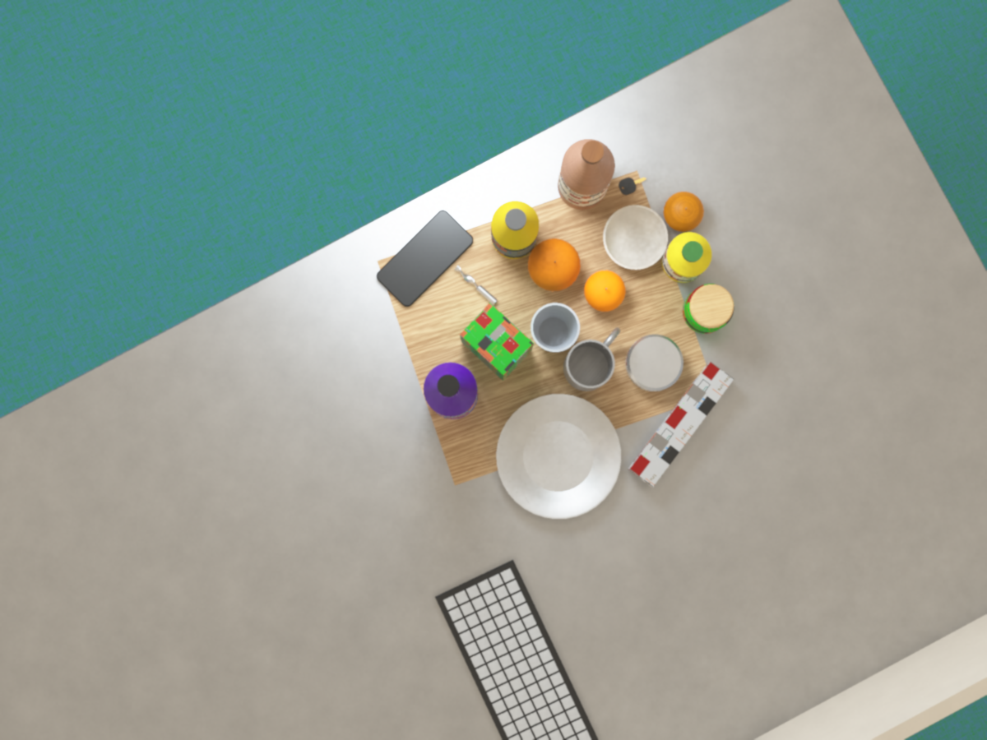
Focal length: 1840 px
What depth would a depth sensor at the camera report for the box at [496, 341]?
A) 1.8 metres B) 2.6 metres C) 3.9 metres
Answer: B) 2.6 metres
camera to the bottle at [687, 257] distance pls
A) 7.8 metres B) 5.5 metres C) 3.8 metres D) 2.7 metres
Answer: D) 2.7 metres
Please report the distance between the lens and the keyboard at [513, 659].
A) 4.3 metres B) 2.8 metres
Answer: B) 2.8 metres
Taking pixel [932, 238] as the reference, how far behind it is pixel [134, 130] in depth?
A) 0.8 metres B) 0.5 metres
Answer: A) 0.8 metres
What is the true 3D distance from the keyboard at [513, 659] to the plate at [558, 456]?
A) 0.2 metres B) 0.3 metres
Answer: B) 0.3 metres
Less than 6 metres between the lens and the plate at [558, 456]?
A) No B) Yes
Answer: B) Yes
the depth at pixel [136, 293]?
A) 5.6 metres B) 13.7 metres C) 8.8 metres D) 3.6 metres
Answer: D) 3.6 metres
